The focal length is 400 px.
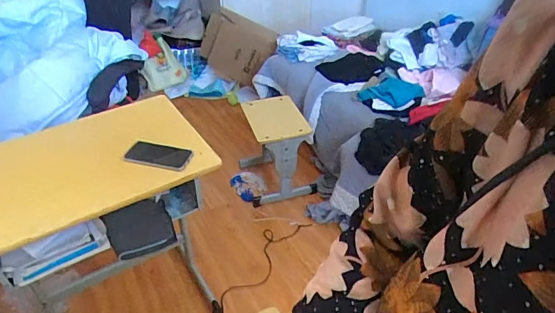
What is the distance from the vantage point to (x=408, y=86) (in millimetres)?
1830

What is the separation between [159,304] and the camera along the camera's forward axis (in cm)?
152.8

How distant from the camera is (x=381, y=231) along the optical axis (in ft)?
1.171

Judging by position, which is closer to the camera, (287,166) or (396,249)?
(396,249)

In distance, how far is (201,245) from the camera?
1617 mm

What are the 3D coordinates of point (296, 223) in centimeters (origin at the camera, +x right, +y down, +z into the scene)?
(8.3, 30.1, 180.4)

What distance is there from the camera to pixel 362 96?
1.878m

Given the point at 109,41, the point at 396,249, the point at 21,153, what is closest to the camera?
the point at 396,249

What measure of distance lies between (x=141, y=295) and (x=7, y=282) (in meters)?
0.639

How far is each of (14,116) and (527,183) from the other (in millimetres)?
1478

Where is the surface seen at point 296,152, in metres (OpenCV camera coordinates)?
(0.082, -0.019, 1.781)

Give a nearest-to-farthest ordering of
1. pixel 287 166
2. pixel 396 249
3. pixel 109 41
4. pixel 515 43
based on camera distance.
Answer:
pixel 515 43 → pixel 396 249 → pixel 109 41 → pixel 287 166

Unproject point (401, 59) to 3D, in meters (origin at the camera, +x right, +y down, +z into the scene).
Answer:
(0.612, -0.476, 1.981)

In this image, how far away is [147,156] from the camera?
43.08 inches

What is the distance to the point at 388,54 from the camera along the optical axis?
2041mm

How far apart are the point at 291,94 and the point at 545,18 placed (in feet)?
6.010

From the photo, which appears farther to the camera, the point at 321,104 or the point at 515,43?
the point at 321,104

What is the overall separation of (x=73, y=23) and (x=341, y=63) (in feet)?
4.091

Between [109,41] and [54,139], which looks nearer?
[54,139]

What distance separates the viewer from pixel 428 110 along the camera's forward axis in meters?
1.608

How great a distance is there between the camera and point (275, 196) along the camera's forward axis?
1848mm

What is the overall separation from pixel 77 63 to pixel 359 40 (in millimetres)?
1441

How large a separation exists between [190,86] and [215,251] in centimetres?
144.4
